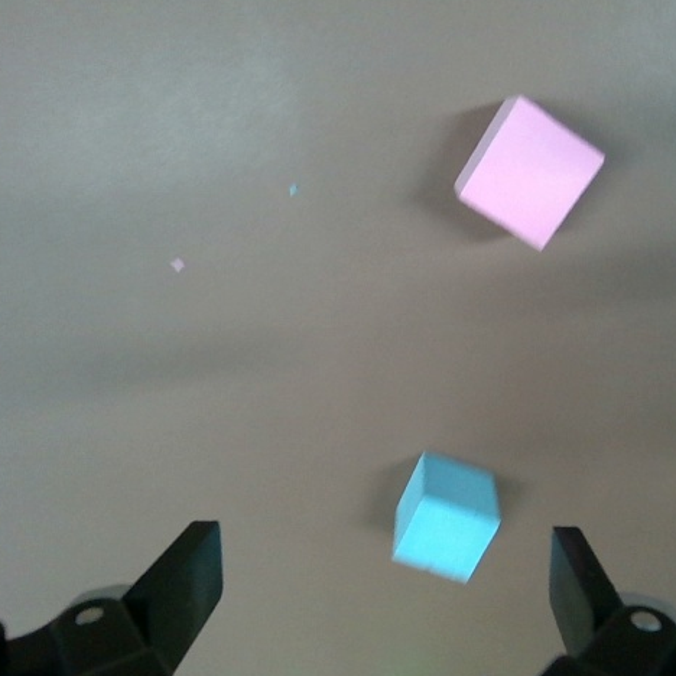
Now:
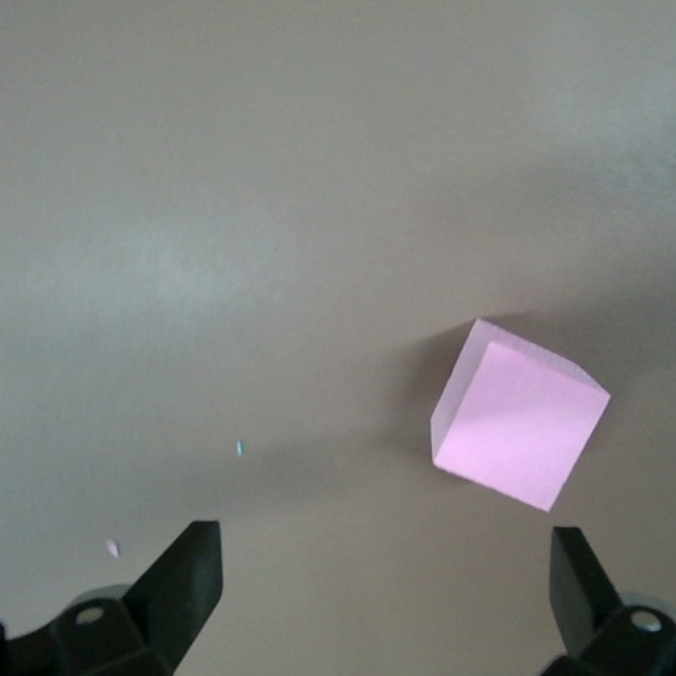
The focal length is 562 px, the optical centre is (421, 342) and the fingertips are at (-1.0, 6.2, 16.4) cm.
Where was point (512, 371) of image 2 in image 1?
[531, 127]
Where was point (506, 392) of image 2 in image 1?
[524, 143]
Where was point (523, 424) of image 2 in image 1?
[533, 170]
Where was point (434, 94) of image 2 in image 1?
out of view
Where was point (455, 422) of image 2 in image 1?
[480, 165]
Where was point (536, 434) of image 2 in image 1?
[542, 180]
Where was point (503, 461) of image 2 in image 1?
[513, 199]
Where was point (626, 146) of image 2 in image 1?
out of view
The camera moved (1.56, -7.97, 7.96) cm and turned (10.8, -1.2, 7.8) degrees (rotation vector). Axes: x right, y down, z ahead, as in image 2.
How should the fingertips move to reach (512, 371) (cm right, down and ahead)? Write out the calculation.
In image 1: (531, 127)
Lens distortion: small
Without the rotation = (531, 127) rotated by (-10.8, 1.2, -7.8) degrees = (515, 228)
Disparity in y = 228 − 371 = -143 px
Pixels from centre = 228 − 342 = -114 px
Depth = (focal length × move down − pixels from centre × move ahead) / disparity = (562 × (-7.97) − (-114) × 7.96) / (-143) = (-4479.14 − (-907.44)) / (-143) = -3571.7 / (-143) = 25.0 cm
Right of the camera = (x − centre x) × depth / focal length = (512 − 421) × 25.0 / 562 = 4.0 cm
Down from the camera = (y − centre y) × depth / focal length = (371 − 342) × 25.0 / 562 = 1.3 cm
From the fingertips = (right, down, depth) − fingertips = (4.0, 1.3, 25.0) − (-1.0, 6.2, 16.4) = (5.0, -4.9, 8.6) cm
Between the fingers? no
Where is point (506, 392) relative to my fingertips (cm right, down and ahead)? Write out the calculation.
In image 1: (524, 143)
Lens distortion: small
Without the rotation = (524, 143) rotated by (-10.8, 1.2, -7.8) degrees = (511, 243)
Disparity in y = 243 − 392 = -149 px
Pixels from centre = 243 − 342 = -99 px
Depth = (focal length × move down − pixels from centre × move ahead) / disparity = (562 × (-7.97) − (-99) × 7.96) / (-149) = (-4479.14 − (-788.04)) / (-149) = -3691.1 / (-149) = 24.8 cm
Right of the camera = (x − centre x) × depth / focal length = (506 − 421) × 24.8 / 562 = 3.8 cm
Down from the camera = (y − centre y) × depth / focal length = (392 − 342) × 24.8 / 562 = 2.2 cm
From the fingertips = (right, down, depth) − fingertips = (3.8, 2.2, 24.8) − (-1.0, 6.2, 16.4) = (4.8, -4.0, 8.4) cm
Between the fingers? no
